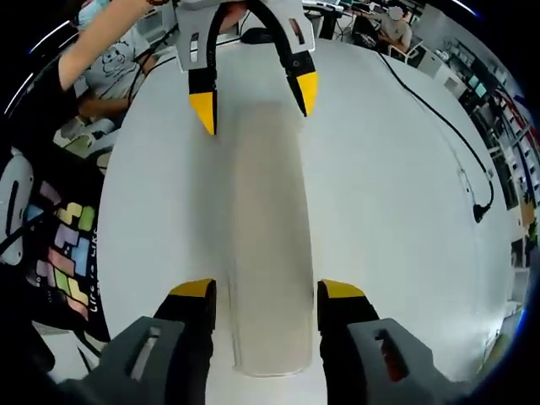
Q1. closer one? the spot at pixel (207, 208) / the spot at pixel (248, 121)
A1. I'd say the spot at pixel (207, 208).

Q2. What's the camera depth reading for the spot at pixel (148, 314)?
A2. Maybe 11.4 cm.

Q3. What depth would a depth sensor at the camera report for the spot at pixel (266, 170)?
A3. Its depth is about 16.5 cm.

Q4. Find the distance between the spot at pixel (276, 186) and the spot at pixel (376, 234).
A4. 10.8 cm or so.

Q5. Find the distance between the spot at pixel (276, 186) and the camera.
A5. Looks like 15.9 cm.

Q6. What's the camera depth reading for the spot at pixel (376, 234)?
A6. It's roughly 14.6 cm from the lens.

